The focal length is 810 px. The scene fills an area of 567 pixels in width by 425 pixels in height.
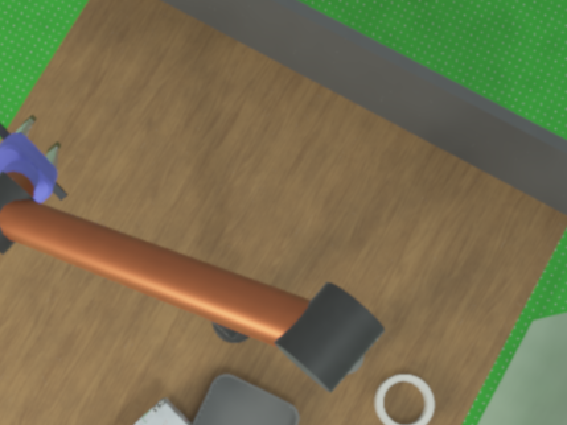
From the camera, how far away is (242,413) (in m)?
1.389

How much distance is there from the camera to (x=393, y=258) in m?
1.464

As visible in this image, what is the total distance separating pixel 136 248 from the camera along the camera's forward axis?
0.711 meters

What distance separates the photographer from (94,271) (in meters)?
0.734

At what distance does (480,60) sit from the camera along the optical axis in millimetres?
2506

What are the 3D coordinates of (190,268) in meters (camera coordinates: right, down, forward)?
(-0.079, 0.048, 0.682)

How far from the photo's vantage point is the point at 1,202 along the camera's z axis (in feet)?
2.580

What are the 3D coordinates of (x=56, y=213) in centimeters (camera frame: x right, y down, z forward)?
(-21.9, 0.0, 76.7)

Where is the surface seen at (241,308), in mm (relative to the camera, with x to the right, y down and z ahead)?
(-34, 77, 648)

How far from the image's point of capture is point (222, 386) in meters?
1.398

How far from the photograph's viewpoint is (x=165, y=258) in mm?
696

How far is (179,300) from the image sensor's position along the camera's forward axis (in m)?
0.682
